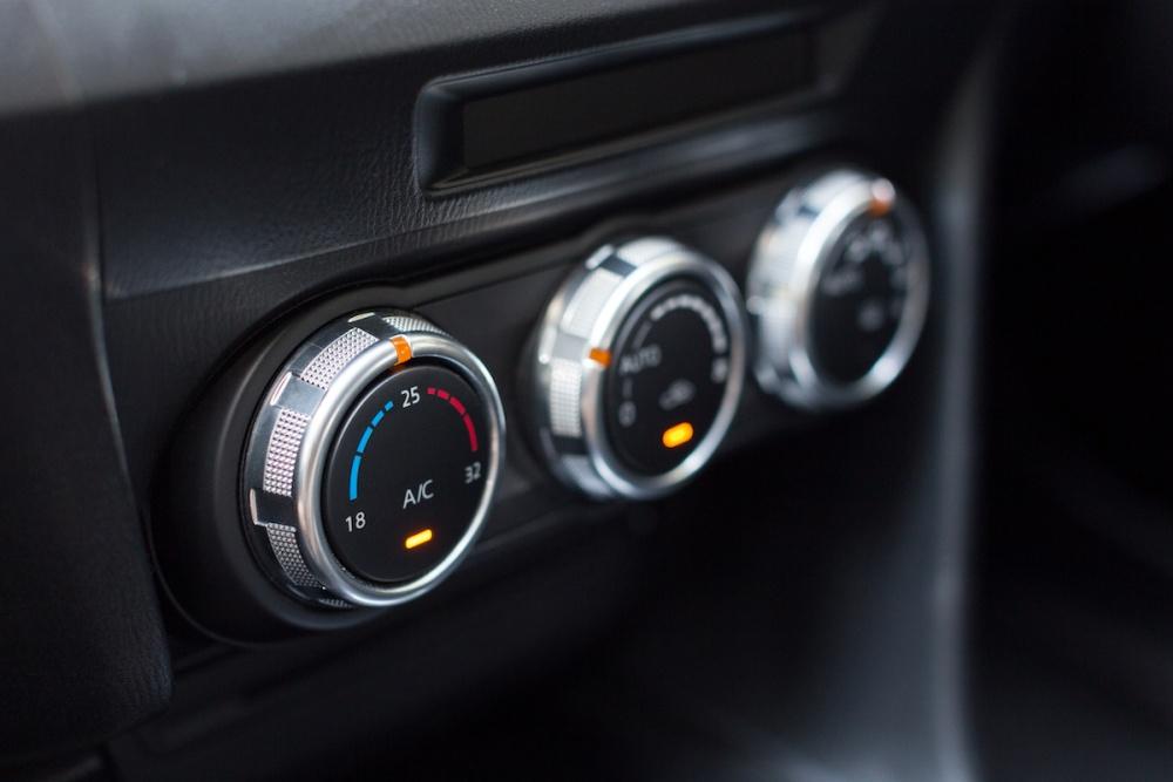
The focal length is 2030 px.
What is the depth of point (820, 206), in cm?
46.0
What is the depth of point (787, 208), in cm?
46.3
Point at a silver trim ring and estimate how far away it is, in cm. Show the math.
Pixel: (325, 435)
Opposite edges: (313, 599), (417, 318)
Size in the image = √((417 − 313)² + (599 − 318)²) = 300 px
Real size ≈ 5.3 cm
Depth = focal length × real size / size in the image = 2030 × 5.3 / 300 = 35.9 cm
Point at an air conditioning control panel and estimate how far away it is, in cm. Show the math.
Pixel: (542, 367)
Opposite edges: (155, 537), (923, 244)
Size in the image = √((923 − 155)² + (537 − 244)²) = 822 px
Real size ≈ 16.5 cm
Depth = focal length × real size / size in the image = 2030 × 16.5 / 822 = 40.7 cm
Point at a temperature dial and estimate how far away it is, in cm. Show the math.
Pixel: (372, 461)
Opposite edges: (316, 602), (428, 323)
Size in the image = √((428 − 316)² + (602 − 323)²) = 301 px
Real size ≈ 5.4 cm
Depth = focal length × real size / size in the image = 2030 × 5.4 / 301 = 36.4 cm
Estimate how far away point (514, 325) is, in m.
0.41
